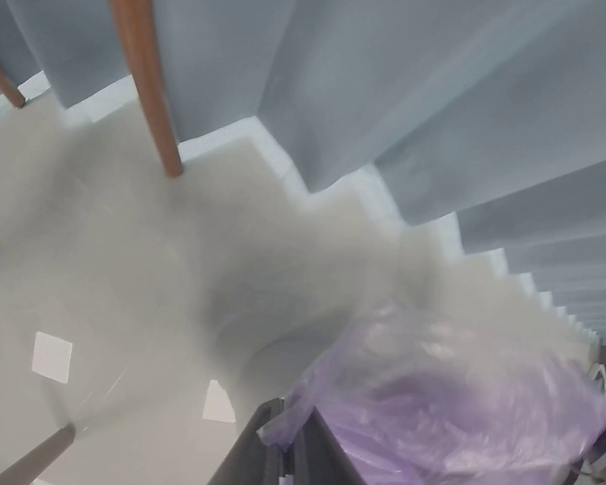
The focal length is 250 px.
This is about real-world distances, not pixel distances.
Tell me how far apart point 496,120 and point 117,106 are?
0.512 m

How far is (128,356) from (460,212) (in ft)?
1.969

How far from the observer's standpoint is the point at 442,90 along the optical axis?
17.8 centimetres

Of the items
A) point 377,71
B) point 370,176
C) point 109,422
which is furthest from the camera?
point 370,176

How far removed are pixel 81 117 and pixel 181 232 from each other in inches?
10.39

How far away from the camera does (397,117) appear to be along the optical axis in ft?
0.659

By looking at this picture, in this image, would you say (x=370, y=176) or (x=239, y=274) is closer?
(x=239, y=274)

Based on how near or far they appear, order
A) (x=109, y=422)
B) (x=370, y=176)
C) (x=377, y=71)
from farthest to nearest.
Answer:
(x=370, y=176), (x=109, y=422), (x=377, y=71)

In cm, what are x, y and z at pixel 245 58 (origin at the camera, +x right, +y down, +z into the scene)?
(-5.4, -19.0, 22.7)

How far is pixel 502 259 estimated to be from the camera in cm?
57.0

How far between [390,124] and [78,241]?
0.398 m

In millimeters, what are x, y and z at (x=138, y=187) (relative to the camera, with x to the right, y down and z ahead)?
(-229, -82, 314)

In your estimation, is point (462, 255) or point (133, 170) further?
point (462, 255)

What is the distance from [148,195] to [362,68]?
30.3 centimetres

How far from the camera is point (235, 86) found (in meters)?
0.264

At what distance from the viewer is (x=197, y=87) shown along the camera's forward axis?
22.8 centimetres

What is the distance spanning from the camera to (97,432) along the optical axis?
222mm

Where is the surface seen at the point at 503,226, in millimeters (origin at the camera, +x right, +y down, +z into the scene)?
(349, -36, 385)

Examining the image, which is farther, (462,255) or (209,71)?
(462,255)

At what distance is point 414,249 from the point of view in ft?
1.516

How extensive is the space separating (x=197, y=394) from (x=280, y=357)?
12.7 centimetres

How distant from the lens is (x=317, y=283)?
0.379 metres

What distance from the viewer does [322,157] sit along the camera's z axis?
0.970 feet
